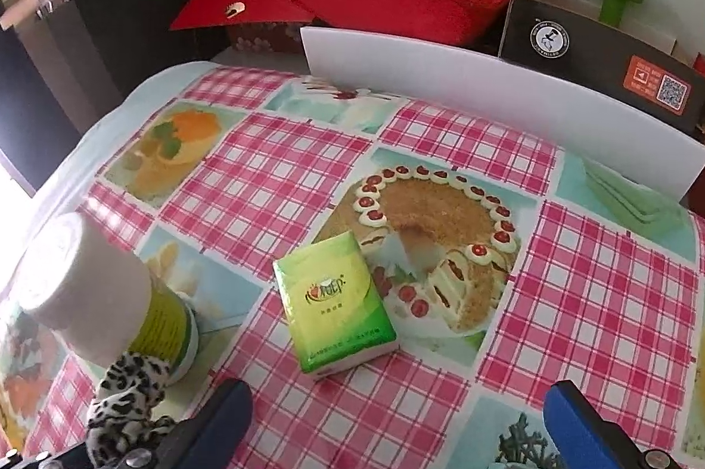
<question>Estimate the green soft tissue pack's real width, not how big it looks in the image. Use inches. Don't use digits.</question>
<answer>Two inches</answer>
